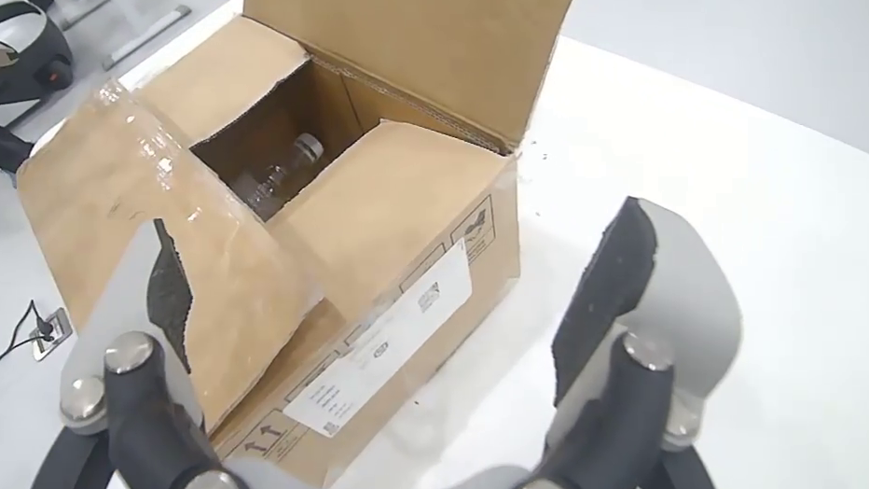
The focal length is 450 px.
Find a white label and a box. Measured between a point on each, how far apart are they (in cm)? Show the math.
White label: pixel (327, 404), depth: about 24.3 cm
Box: pixel (398, 24), depth: about 28.7 cm
Difference in the image plane: about 22.8 cm
Depth difference = 28.7 - 24.3 = 4.4 cm
Straight-line distance = sqrt(difference in the image plane^2 + depth difference^2) = sqrt(22.8^2 + 4.4^2) = 23.2 cm
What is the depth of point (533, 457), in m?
0.295
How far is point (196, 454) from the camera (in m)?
0.067
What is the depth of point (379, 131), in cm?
30.5
